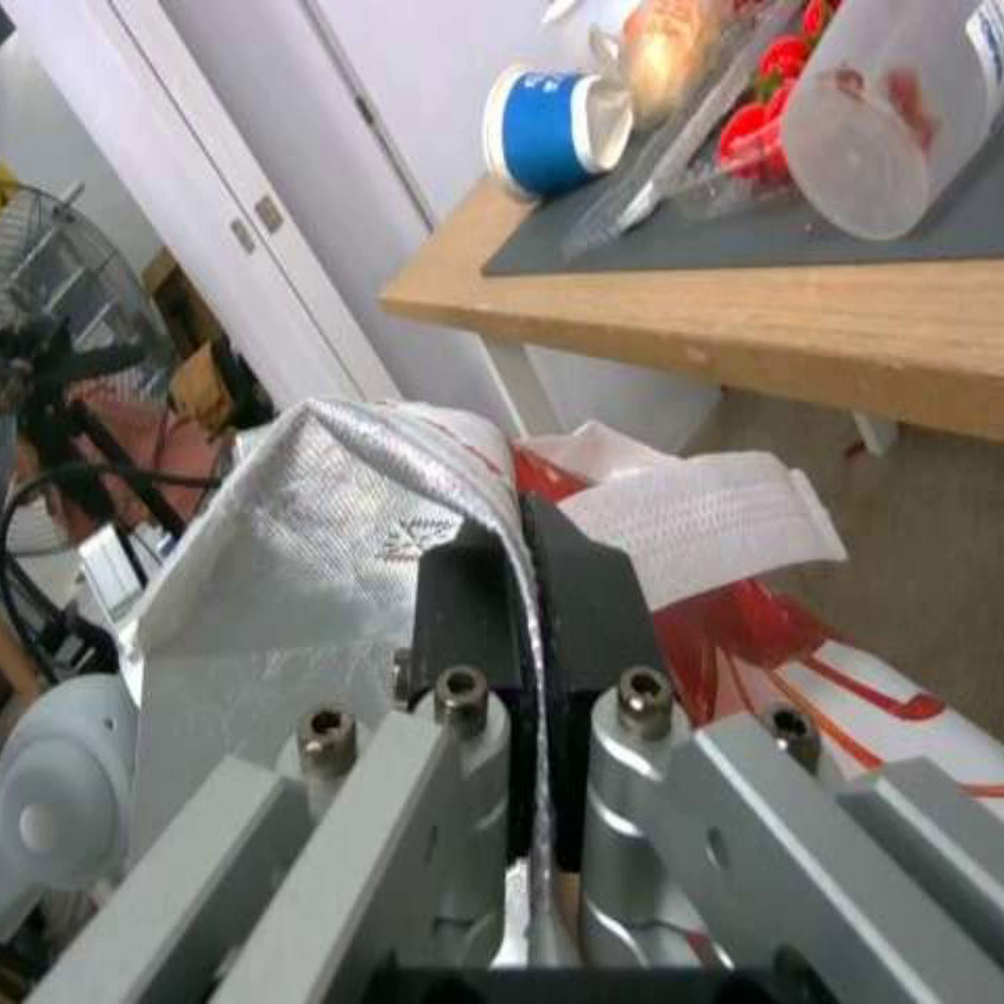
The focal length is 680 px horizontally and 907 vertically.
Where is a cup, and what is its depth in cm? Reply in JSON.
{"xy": [552, 127], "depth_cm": 53.4}
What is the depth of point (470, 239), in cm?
75.9
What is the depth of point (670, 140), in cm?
48.1
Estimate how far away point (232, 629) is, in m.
0.177
